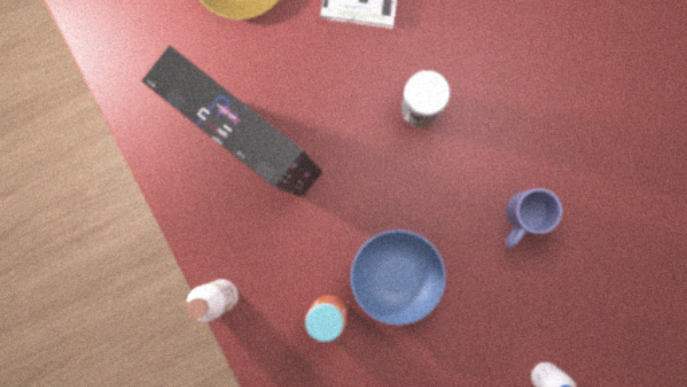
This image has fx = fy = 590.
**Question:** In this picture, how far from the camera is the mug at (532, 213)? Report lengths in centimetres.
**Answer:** 97.7

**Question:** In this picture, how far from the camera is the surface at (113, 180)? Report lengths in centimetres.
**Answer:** 165.6

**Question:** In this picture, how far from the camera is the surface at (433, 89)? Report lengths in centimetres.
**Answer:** 87.8

